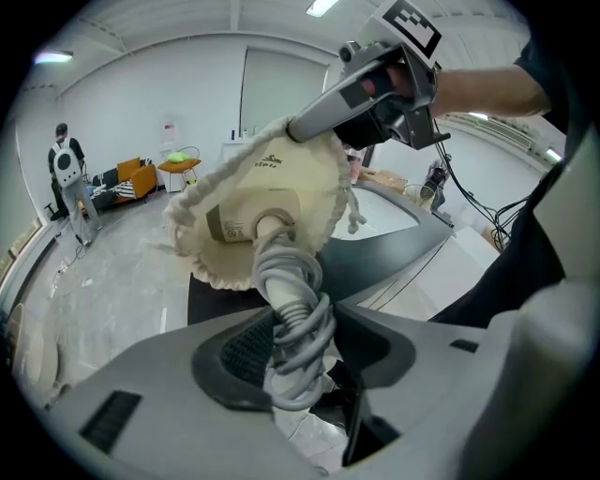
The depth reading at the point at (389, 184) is 7.7 feet.
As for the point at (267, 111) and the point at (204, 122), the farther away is the point at (267, 111).
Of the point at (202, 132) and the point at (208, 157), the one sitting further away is the point at (208, 157).
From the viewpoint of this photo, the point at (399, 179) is 8.2 feet away.
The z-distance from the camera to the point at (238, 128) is 6.3 feet.
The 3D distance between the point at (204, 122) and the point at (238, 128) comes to 1.9 feet.
